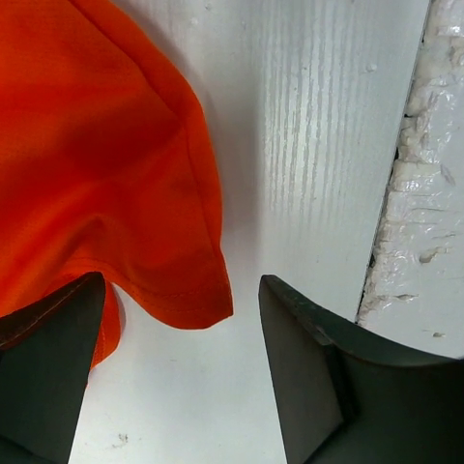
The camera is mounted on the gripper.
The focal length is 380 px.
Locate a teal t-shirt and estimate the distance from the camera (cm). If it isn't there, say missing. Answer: missing
How far should you strafe to line up with the orange t-shirt at (36,145) (cm)? Roughly is fine. Reply in plain English. If it isn't there, say missing. Answer: 5 cm to the left, more or less.
